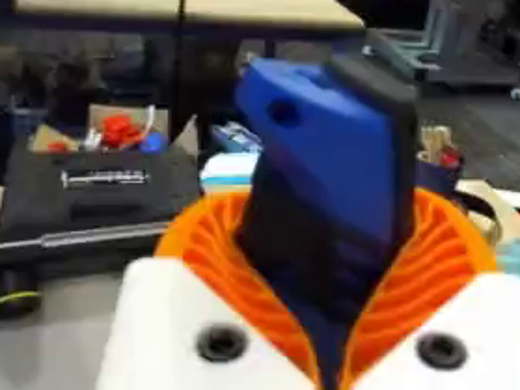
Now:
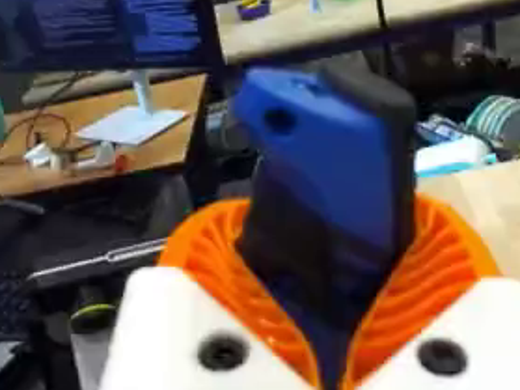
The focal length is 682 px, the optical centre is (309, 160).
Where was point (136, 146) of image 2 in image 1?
out of view
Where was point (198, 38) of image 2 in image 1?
out of view
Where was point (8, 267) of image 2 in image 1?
out of view
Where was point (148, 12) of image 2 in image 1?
out of view
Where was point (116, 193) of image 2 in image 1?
out of view
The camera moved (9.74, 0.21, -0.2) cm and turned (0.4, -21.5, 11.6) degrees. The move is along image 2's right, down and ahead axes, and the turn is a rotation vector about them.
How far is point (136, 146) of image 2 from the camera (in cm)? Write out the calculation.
In image 1: out of view, so can't triangulate
Depth ≈ 166.3 cm
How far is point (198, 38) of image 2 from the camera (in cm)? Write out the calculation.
In image 1: out of view, so can't triangulate
Depth ≈ 154.0 cm
